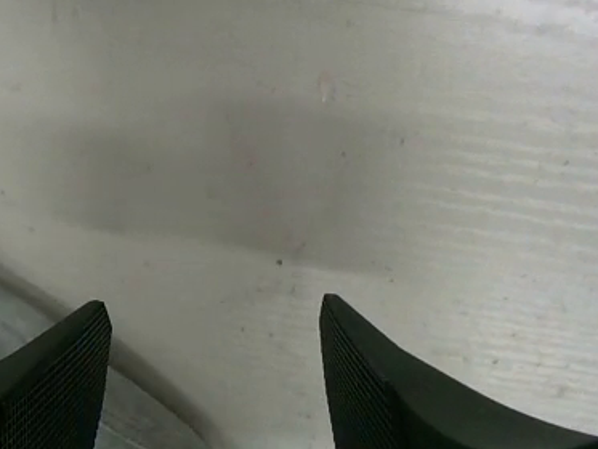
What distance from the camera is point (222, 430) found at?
0.18 m

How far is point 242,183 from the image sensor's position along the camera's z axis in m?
0.16

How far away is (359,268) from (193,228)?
1.73 inches

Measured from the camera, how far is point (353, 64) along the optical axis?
0.14 meters

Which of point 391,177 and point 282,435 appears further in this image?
point 282,435

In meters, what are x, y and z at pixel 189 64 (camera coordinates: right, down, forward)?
(-0.026, -0.038, 0.148)

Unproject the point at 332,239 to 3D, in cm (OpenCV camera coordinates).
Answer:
(0.8, 0.4, 16.0)

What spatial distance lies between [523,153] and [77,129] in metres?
0.11

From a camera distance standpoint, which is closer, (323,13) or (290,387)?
(323,13)

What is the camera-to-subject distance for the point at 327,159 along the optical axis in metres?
0.15

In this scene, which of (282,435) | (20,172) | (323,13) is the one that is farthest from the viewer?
(282,435)

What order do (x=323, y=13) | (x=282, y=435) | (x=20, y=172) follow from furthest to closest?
(x=282, y=435), (x=20, y=172), (x=323, y=13)

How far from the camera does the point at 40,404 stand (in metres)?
0.10

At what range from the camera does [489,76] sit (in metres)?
0.14

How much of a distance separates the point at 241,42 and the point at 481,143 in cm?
6.0

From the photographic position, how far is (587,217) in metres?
0.15

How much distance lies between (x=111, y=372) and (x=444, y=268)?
97mm

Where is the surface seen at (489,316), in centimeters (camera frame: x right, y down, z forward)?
(4.7, 2.3, 16.3)

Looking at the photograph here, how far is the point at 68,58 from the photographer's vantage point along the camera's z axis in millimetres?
151

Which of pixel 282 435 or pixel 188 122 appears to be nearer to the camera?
pixel 188 122

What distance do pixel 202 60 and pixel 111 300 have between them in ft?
0.24

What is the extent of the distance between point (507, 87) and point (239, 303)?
0.277 ft

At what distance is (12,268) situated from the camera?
0.569ft
